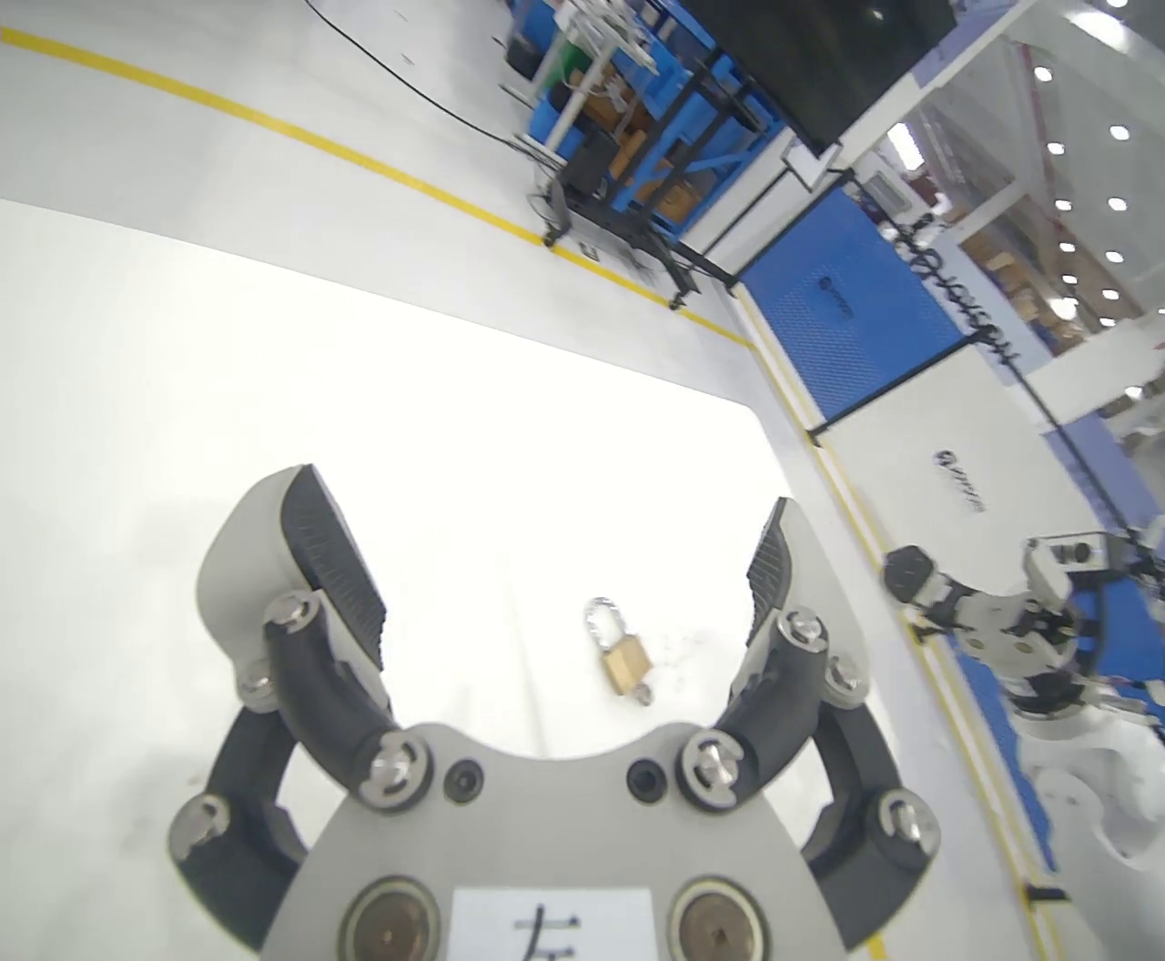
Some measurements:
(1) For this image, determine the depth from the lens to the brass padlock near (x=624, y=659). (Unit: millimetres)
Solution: About 361 millimetres.
